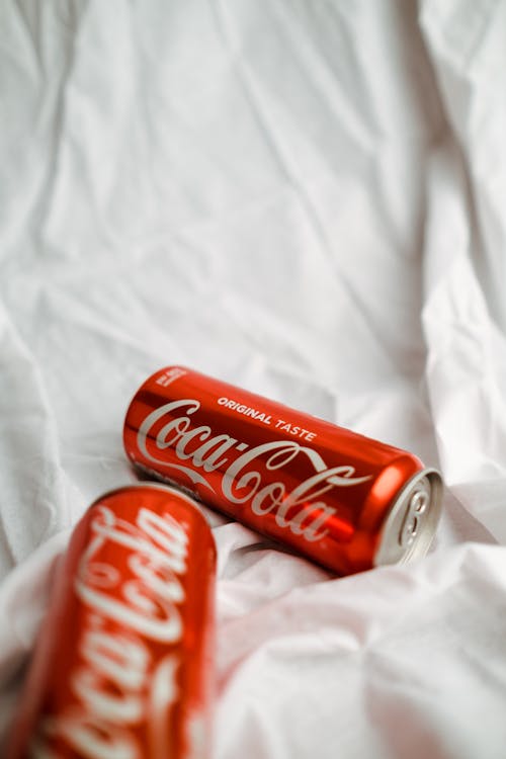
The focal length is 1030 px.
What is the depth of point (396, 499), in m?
0.426
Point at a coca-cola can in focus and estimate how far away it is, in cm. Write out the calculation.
Pixel: (284, 470)
Edges: (130, 406), (433, 533)
Size in pixels = √((433 − 130)² + (533 − 406)²) = 329 px
Actual size ≈ 14.5 cm
Depth = focal length × actual size / size in pixels = 1030 × 14.5 / 329 = 45.4 cm
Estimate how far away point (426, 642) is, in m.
0.412
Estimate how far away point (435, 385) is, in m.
0.545
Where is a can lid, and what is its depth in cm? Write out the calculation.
Pixel: (411, 520)
Edges: (390, 563), (436, 470)
Size in pixels = √((436 − 390)² + (563 − 470)²) = 104 px
Actual size ≈ 4.5 cm
Depth = focal length × actual size / size in pixels = 1030 × 4.5 / 104 = 44.6 cm
